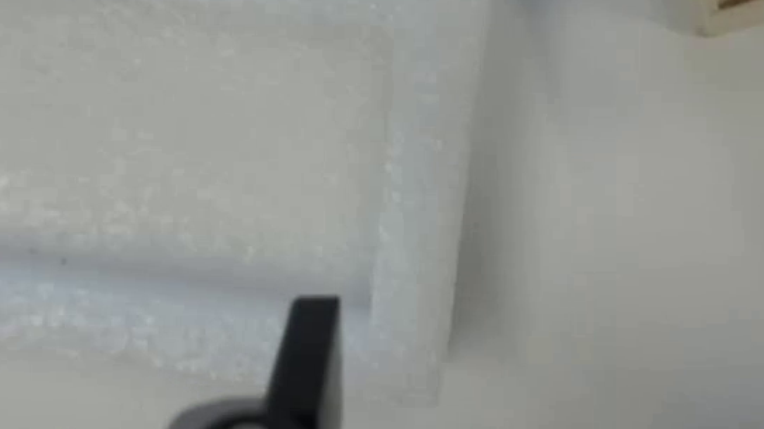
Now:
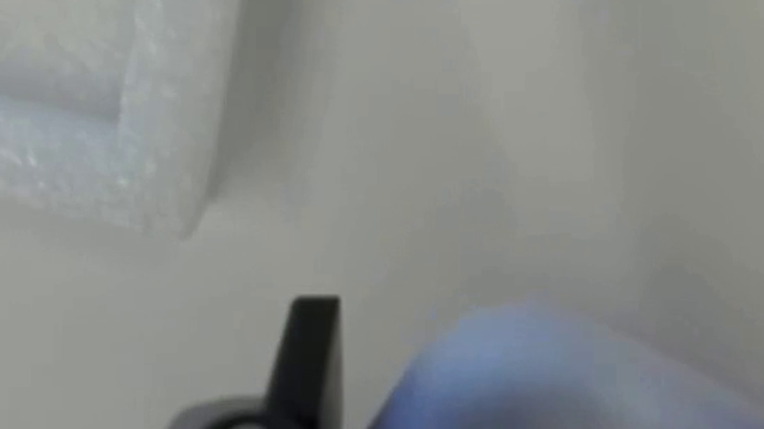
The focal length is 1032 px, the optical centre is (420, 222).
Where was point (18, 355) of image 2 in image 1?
out of view
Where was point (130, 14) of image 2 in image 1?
[367, 220]
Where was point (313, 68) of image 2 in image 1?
[521, 244]
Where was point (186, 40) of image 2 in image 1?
[423, 243]
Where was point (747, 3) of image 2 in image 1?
out of view
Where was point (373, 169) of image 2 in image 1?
[581, 326]
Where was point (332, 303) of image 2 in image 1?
on the gripper
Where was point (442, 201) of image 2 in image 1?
[645, 348]
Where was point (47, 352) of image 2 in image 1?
out of view
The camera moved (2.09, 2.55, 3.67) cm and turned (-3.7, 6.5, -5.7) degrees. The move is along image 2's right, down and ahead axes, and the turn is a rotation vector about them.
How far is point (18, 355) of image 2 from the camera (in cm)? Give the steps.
Match in image 1: out of view, so can't triangulate
Depth by eye ≈ 25.9 cm
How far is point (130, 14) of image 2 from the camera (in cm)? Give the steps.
Match in image 1: (367, 220)
Lens distortion: small
Without the rotation = (367, 220) rotated by (3.7, -6.5, 5.7) degrees = (252, 142)
Shift in y = 142 - 14 = 128 px
Pixels from centre = 142 - 222 = -80 px
Depth = (focal length · move down - pixels from centre · move ahead) / shift = (1032 · 2.55 - (-80) · 3.67) / 128 = (2631.6 - (-293.6)) / 128 = 2925.2 / 128 = 22.9 cm
